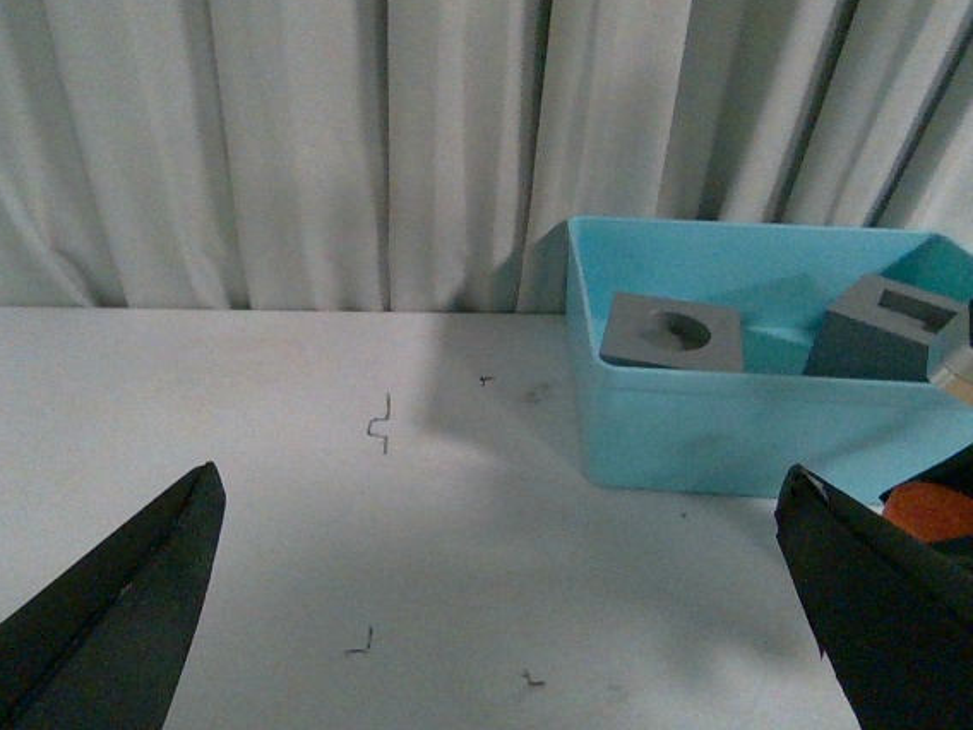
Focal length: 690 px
Input: left/right distance from the fingertips to the cylinder at pixel (925, 511)
Answer in m.
Output: right 0.233 metres
Input: Is the box at pixel (734, 412) less than 0.3 metres away from the gripper tips or not? True or false?
Output: false
Input: What's the depth of the cylinder at pixel (925, 511) in this frame, in m?
Output: 0.325 metres
